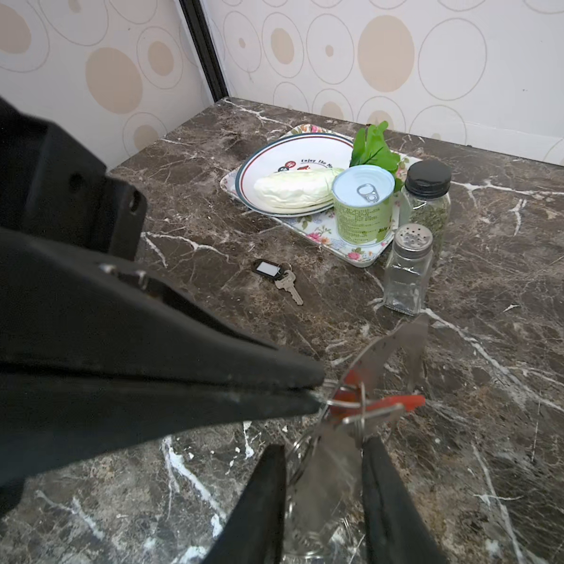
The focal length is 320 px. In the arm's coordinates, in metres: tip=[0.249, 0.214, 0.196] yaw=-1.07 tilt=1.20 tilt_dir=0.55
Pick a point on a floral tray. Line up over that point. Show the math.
Floral tray: at (316, 226)
Where the gripper would land: (352, 530)
Offset right in the image ≈ -0.026 m
Offset up in the image ≈ 0.313 m
Image right, in the arm's axes = (cos(yaw), sin(yaw)) = (cos(-1.07), sin(-1.07)) = (0.480, -0.877)
Image up, in the arm's axes = (-sin(yaw), cos(yaw)) = (0.877, 0.480)
Move = offset right * image right + offset up * image up = -0.026 * (0.480, -0.877) + 0.313 * (0.877, 0.480) = (0.262, 0.173) m
Target = tip + move = (0.249, 0.214) + (0.262, 0.173) = (0.511, 0.387) m
Distance to move = sqrt(0.262^2 + 0.173^2) = 0.314 m
Already lined up (within 0.02 m)? 0.314 >= 0.02, so no
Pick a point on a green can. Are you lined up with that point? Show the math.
Green can: at (363, 186)
Where the gripper would land: (352, 530)
Offset right in the image ≈ 0.038 m
Offset up in the image ≈ 0.301 m
Image right, in the arm's axes = (cos(yaw), sin(yaw)) = (cos(-1.07), sin(-1.07)) = (0.480, -0.877)
Image up, in the arm's axes = (-sin(yaw), cos(yaw)) = (0.877, 0.480)
Move = offset right * image right + offset up * image up = 0.038 * (0.480, -0.877) + 0.301 * (0.877, 0.480) = (0.282, 0.111) m
Target = tip + move = (0.249, 0.214) + (0.282, 0.111) = (0.531, 0.325) m
Distance to move = sqrt(0.282^2 + 0.111^2) = 0.303 m
Lined up (within 0.02 m)? 0.303 >= 0.02, so no
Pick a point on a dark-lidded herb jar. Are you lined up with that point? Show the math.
Dark-lidded herb jar: at (425, 191)
Where the gripper would land: (352, 530)
Offset right in the image ≈ 0.091 m
Offset up in the image ≈ 0.232 m
Image right, in the arm's axes = (cos(yaw), sin(yaw)) = (cos(-1.07), sin(-1.07)) = (0.480, -0.877)
Image up, in the arm's axes = (-sin(yaw), cos(yaw)) = (0.877, 0.480)
Move = offset right * image right + offset up * image up = 0.091 * (0.480, -0.877) + 0.232 * (0.877, 0.480) = (0.247, 0.032) m
Target = tip + move = (0.249, 0.214) + (0.247, 0.032) = (0.496, 0.246) m
Distance to move = sqrt(0.247^2 + 0.032^2) = 0.249 m
Lined up (within 0.02 m)? 0.249 >= 0.02, so no
